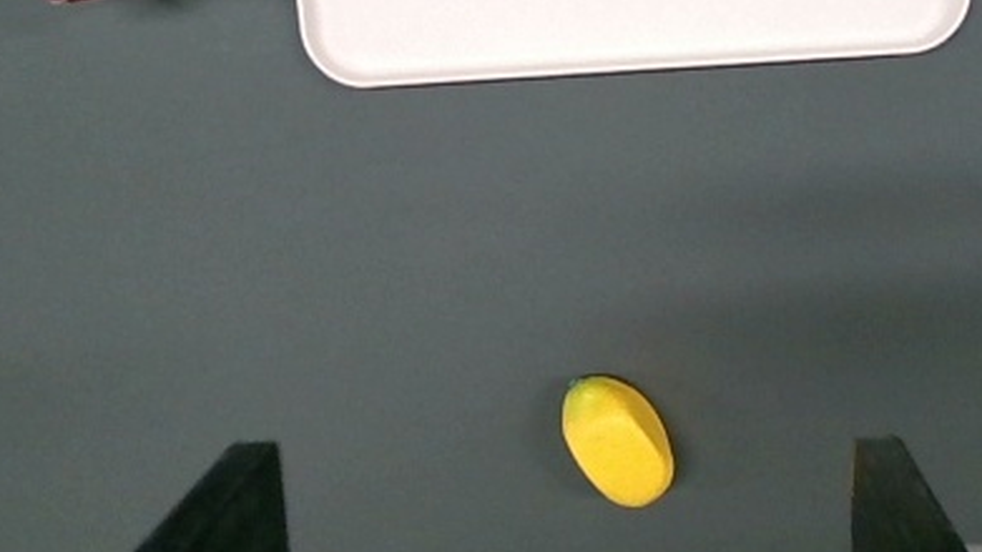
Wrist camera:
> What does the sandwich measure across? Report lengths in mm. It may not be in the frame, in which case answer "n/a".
n/a
